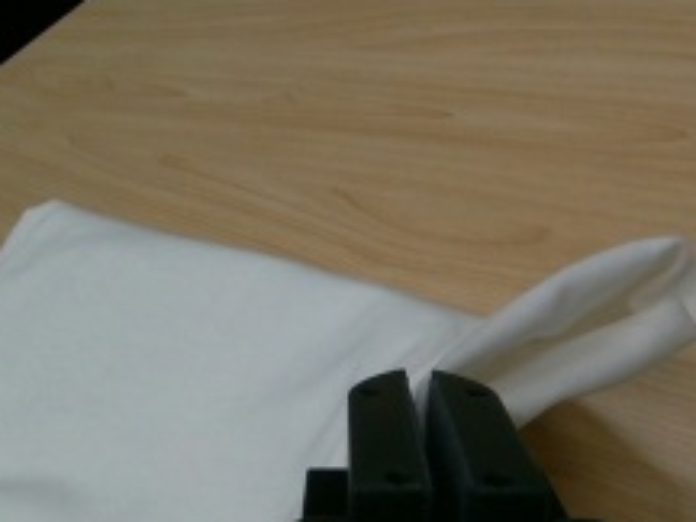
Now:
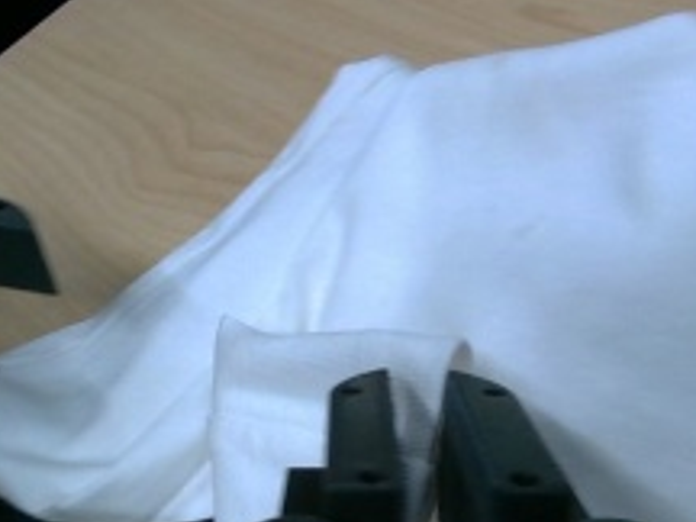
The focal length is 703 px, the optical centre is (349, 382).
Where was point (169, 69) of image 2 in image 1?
out of view
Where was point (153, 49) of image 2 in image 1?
out of view
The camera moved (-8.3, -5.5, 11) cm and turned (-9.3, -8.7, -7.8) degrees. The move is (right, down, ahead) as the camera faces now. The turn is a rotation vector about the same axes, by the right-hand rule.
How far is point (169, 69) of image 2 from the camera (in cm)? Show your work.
Same point in image 1: out of view, so can't triangulate
Estimated depth ≈ 30.5 cm
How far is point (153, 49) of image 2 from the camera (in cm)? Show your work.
Same point in image 1: out of view, so can't triangulate
Estimated depth ≈ 32.0 cm
